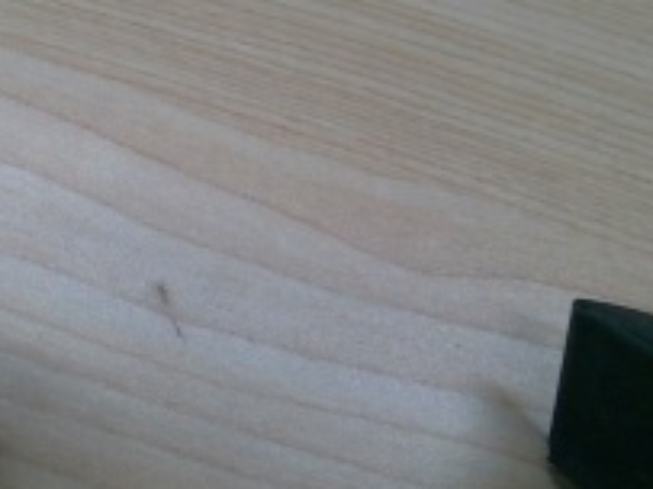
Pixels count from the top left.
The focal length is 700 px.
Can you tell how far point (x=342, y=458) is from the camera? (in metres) About 0.100 m
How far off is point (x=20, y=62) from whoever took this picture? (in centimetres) About 12.8 cm
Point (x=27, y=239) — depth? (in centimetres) About 10.8 cm
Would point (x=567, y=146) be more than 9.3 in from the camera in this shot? No
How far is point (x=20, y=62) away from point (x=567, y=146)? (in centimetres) About 10.3 cm
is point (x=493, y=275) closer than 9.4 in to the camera Yes
